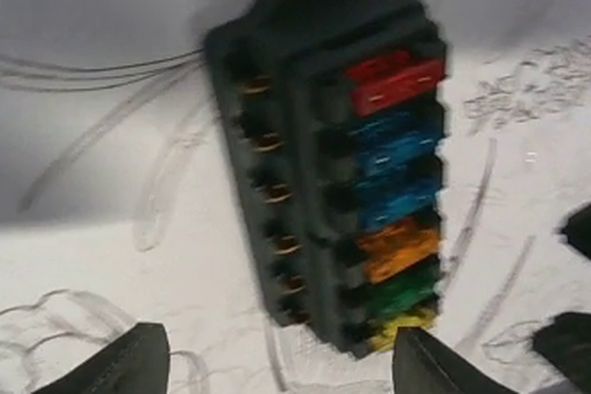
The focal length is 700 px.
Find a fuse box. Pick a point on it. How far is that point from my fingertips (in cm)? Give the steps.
Where the fingertips would meet: at (255, 338), depth ≈ 15.0 cm
Fuse box: at (325, 75), depth ≈ 13.5 cm
Forward = object depth - fingertip depth = 13.5 - 15.0 = -1.5 cm
Right of the fingertips ≈ 1.4 cm
Down from the fingertips ≈ -5.3 cm
Straight-line distance = √(forward² + right² + down²) = √((-1.5)² + 1.4² + (-5.3)²) = 5.7 cm
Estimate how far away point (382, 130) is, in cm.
14.4
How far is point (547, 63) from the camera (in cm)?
21.0
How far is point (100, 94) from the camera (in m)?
0.145
